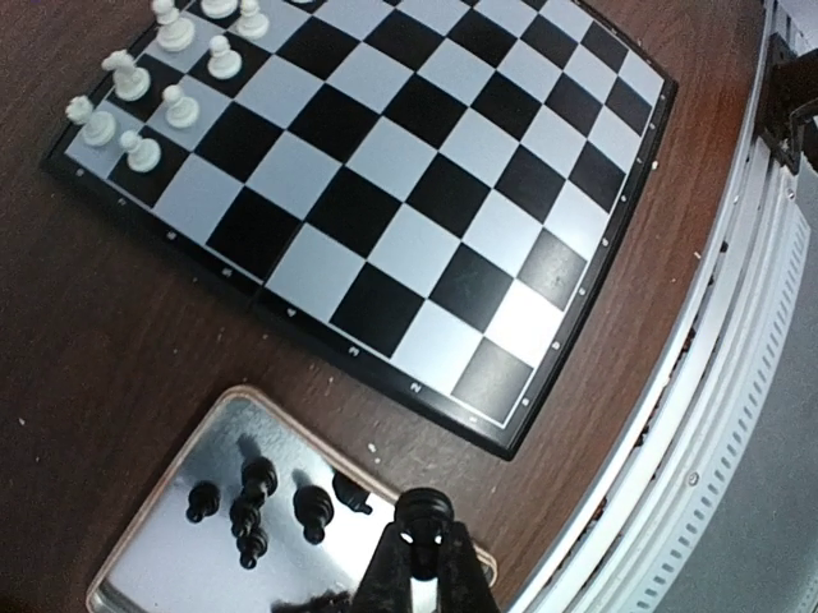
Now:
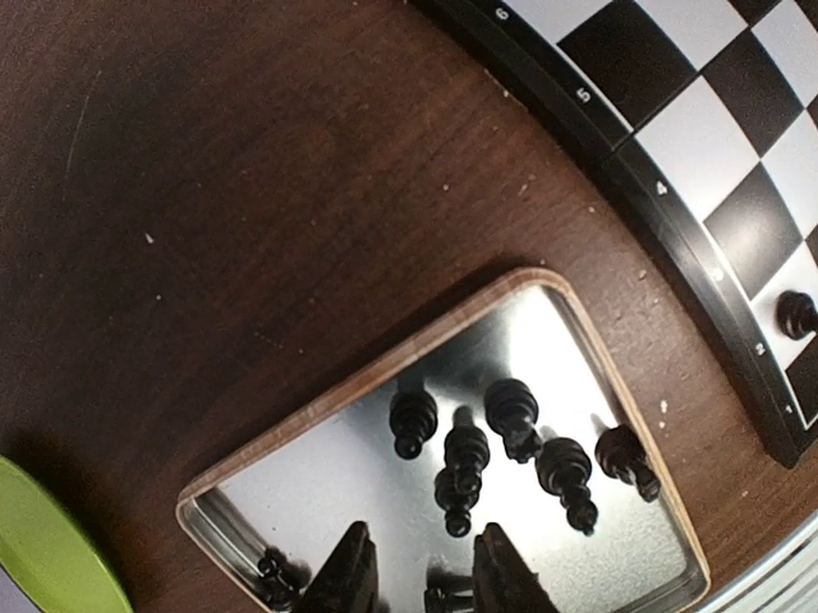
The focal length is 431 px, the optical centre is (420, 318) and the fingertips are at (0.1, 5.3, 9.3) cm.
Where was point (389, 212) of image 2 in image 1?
[149, 374]
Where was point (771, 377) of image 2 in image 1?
[440, 402]
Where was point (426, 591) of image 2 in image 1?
out of view
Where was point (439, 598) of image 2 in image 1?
out of view
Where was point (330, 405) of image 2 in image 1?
[149, 504]
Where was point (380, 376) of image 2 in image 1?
[167, 477]
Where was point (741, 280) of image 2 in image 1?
[377, 347]
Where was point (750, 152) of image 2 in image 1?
[356, 258]
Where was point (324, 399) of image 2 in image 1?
[147, 501]
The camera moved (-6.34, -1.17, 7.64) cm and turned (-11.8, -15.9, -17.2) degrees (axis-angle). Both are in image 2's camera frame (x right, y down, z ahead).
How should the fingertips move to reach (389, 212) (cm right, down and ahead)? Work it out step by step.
Match in image 1: (149, 374)
Lens distortion: too large to triangulate
Depth by eye ≈ 12.6 cm
Right of the camera = (x - centre x) × depth / focal length = (389 - 420) × 12.6 / 431 = -0.9 cm
Down from the camera = (y - centre y) × depth / focal length = (212 - 318) × 12.6 / 431 = -3.1 cm
From the fingertips = (right, down, depth) - fingertips = (-0.9, -3.1, 12.6) - (0.1, 5.3, 9.3) = (-1.0, -8.4, 3.3) cm
Between the fingers? no
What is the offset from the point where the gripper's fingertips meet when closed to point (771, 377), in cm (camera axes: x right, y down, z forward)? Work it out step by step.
Match in image 1: (440, 402)
Lens distortion: too large to triangulate
Depth by eye ≈ 11.1 cm
Right of the camera ≈ 11.8 cm
Down from the camera ≈ 2.0 cm
From the fingertips = (right, down, depth) - fingertips = (11.8, 2.0, 11.1) - (0.1, 5.3, 9.3) = (11.7, -3.3, 1.8) cm
Between the fingers? no
